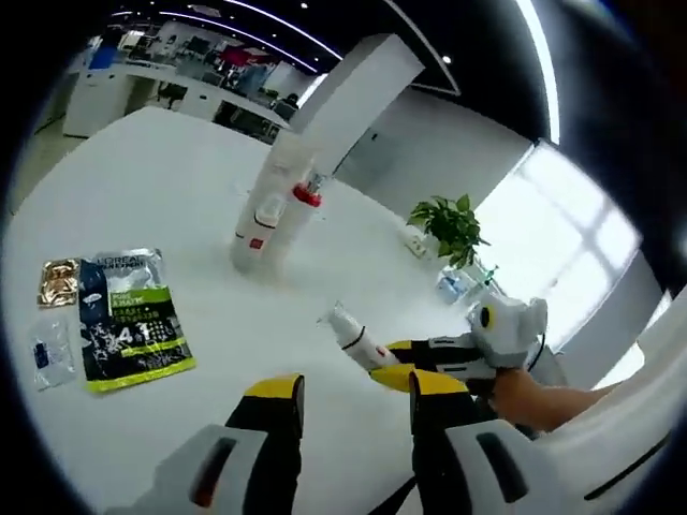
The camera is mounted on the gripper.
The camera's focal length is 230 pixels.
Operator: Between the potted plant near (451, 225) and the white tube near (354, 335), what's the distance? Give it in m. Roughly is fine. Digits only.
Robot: 0.9
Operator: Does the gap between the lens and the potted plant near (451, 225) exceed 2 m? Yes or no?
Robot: No.
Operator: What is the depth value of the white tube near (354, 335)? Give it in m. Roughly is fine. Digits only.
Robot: 0.2
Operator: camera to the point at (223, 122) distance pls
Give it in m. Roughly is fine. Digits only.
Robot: 2.2
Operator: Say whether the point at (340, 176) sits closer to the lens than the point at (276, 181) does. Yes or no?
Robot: No.
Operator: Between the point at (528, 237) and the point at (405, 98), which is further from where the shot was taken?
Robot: point at (405, 98)
